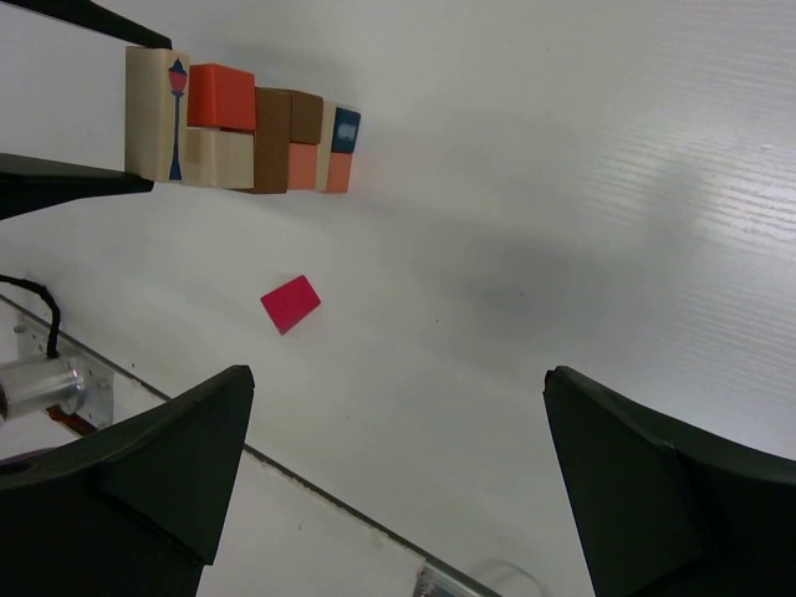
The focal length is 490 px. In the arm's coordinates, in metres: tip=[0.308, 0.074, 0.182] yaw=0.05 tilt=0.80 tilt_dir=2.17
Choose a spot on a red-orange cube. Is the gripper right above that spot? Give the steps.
Red-orange cube: at (341, 162)
Going straight down, the gripper lands at: (544, 284)
Error right in the picture ≈ -0.148 m
Error up in the picture ≈ 0.083 m
Picture right, in the arm's axes = (cos(yaw), sin(yaw)) = (cos(0.05), sin(0.05)) = (0.999, 0.050)
Picture up, in the arm's axes = (-sin(yaw), cos(yaw)) = (-0.050, 0.999)
Move = error right · picture right + error up · picture up = -0.148 · (0.999, 0.050) + 0.083 · (-0.050, 0.999) = (-0.152, 0.076) m
Goal = tip + move = (0.308, 0.074) + (-0.152, 0.076) = (0.156, 0.150) m
Distance to move = √((-0.152)² + 0.076²) = 0.170 m
Lined up (within 0.02 m)? 0.170 ≥ 0.02, so no
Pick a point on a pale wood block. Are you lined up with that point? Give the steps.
Pale wood block: at (156, 77)
Going straight down, the gripper lands at: (544, 284)
Error right in the picture ≈ -0.141 m
Error up in the picture ≈ 0.108 m
Picture right, in the arm's axes = (cos(yaw), sin(yaw)) = (cos(0.05), sin(0.05)) = (0.999, 0.050)
Picture up, in the arm's axes = (-sin(yaw), cos(yaw)) = (-0.050, 0.999)
Move = error right · picture right + error up · picture up = -0.141 · (0.999, 0.050) + 0.108 · (-0.050, 0.999) = (-0.146, 0.101) m
Goal = tip + move = (0.308, 0.074) + (-0.146, 0.101) = (0.162, 0.175) m
Distance to move = √((-0.146)² + 0.101²) = 0.178 m
Lined up (within 0.02 m)? 0.178 ≥ 0.02, so no
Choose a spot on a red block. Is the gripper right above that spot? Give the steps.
Red block: at (289, 304)
Going straight down, the gripper lands at: (544, 284)
Error right in the picture ≈ -0.203 m
Error up in the picture ≈ -0.028 m
Picture right, in the arm's axes = (cos(yaw), sin(yaw)) = (cos(0.05), sin(0.05)) = (0.999, 0.050)
Picture up, in the arm's axes = (-sin(yaw), cos(yaw)) = (-0.050, 0.999)
Move = error right · picture right + error up · picture up = -0.203 · (0.999, 0.050) + (-0.028) · (-0.050, 0.999) = (-0.201, -0.038) m
Goal = tip + move = (0.308, 0.074) + (-0.201, -0.038) = (0.107, 0.036) m
Distance to move = √((-0.201)² + (-0.038)²) = 0.205 m
Lined up (within 0.02 m)? 0.205 ≥ 0.02, so no
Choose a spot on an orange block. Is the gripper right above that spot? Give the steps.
Orange block: at (222, 90)
Going straight down, the gripper lands at: (544, 284)
Error right in the picture ≈ -0.138 m
Error up in the picture ≈ 0.109 m
Picture right, in the arm's axes = (cos(yaw), sin(yaw)) = (cos(0.05), sin(0.05)) = (0.999, 0.050)
Picture up, in the arm's axes = (-sin(yaw), cos(yaw)) = (-0.050, 0.999)
Move = error right · picture right + error up · picture up = -0.138 · (0.999, 0.050) + 0.109 · (-0.050, 0.999) = (-0.143, 0.102) m
Goal = tip + move = (0.308, 0.074) + (-0.143, 0.102) = (0.165, 0.176) m
Distance to move = √((-0.143)² + 0.102²) = 0.176 m
Lined up (within 0.02 m)? 0.176 ≥ 0.02, so no
